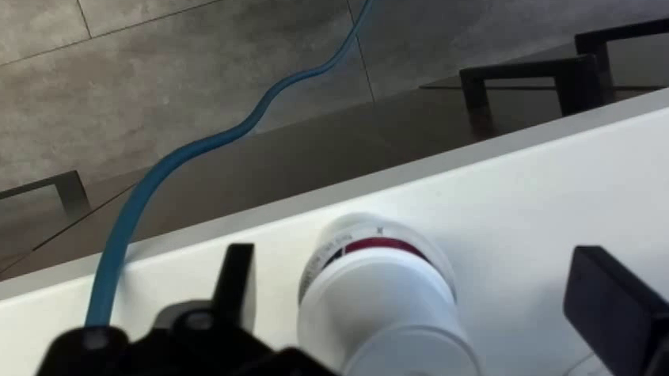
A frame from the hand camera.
Question: Quick one: depth of pixel (x=483, y=77)? Measure in m.
Answer: 0.49

Question: Quick one: depth of pixel (x=587, y=310)? Measure in m.
Answer: 0.15

Question: Quick one: depth of pixel (x=133, y=336)? Measure in m.
Answer: 0.22

Question: Quick one: depth of pixel (x=242, y=29)? Measure in m.
Answer: 1.06

Question: Quick one: depth of pixel (x=444, y=189)? Measure in m.
Answer: 0.23

Question: Quick one: depth of pixel (x=509, y=159)? Measure in m.
Answer: 0.23

Question: How far off is pixel (x=37, y=0) from whoever took this picture? Measure in m.
Answer: 1.02

